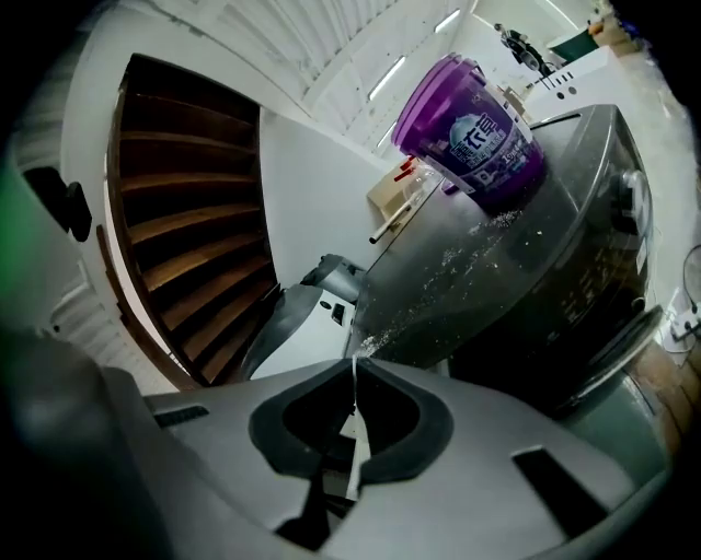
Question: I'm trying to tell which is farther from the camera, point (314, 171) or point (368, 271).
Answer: Point (314, 171).

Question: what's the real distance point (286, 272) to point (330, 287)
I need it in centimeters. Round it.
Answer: 92 centimetres.

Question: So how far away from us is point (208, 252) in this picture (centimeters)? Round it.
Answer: 100 centimetres.

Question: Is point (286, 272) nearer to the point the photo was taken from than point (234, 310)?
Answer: No.

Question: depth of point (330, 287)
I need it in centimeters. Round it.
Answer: 116 centimetres.

